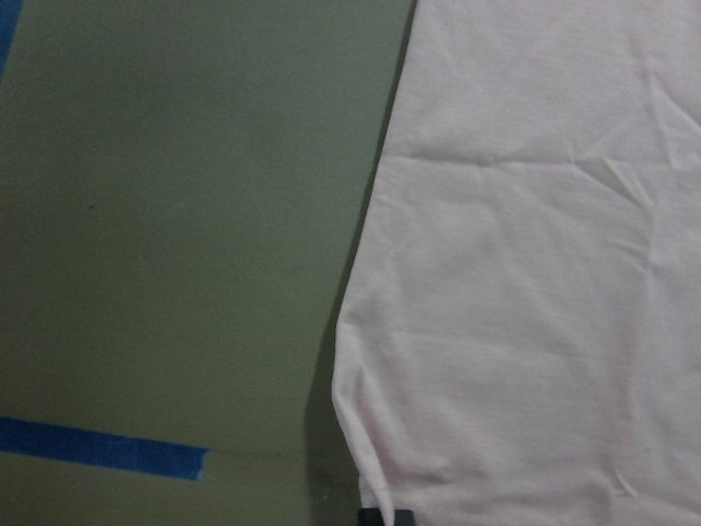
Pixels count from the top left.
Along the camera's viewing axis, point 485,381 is 18.0 centimeters out.
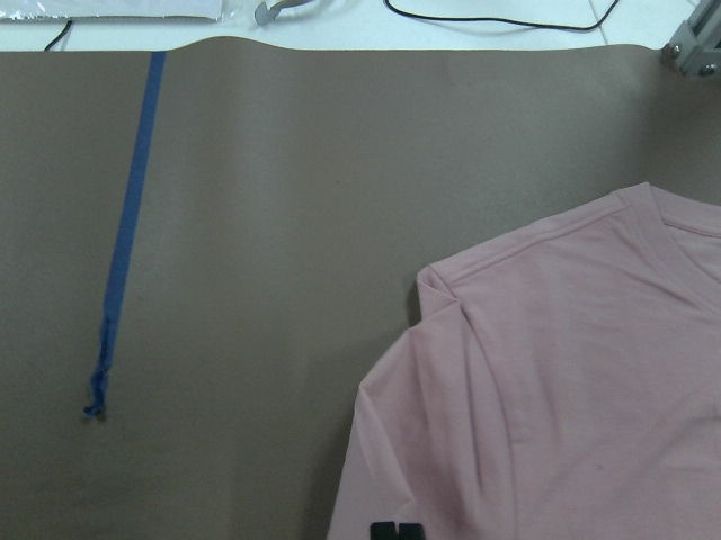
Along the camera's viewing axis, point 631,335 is 28.5 centimeters out.
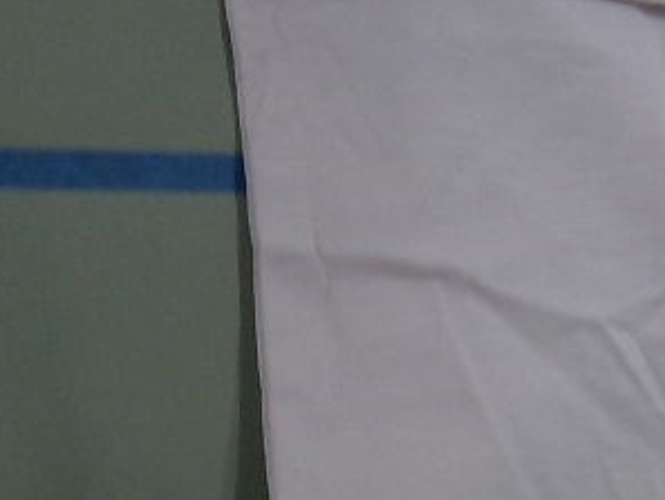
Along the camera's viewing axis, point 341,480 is 21.6 centimeters out.
